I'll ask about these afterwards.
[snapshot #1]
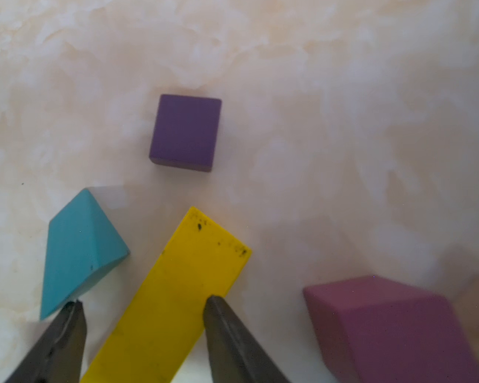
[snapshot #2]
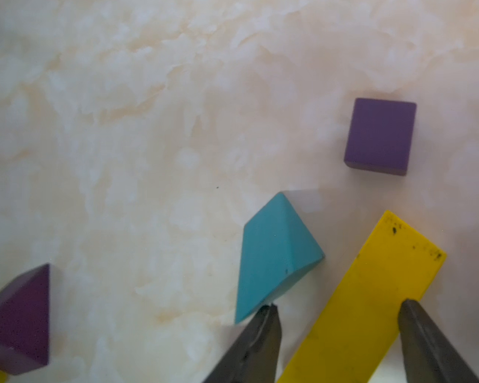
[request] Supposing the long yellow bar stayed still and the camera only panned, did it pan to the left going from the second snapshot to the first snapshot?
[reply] No.
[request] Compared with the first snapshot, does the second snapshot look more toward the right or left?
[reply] Left.
